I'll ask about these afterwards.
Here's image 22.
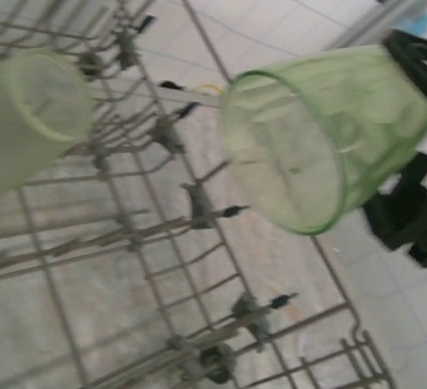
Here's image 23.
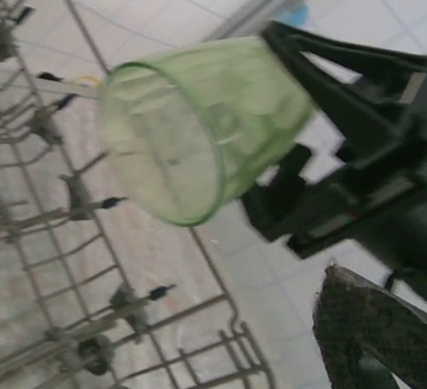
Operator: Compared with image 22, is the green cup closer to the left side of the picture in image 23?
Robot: yes
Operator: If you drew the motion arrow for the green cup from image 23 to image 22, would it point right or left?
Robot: right
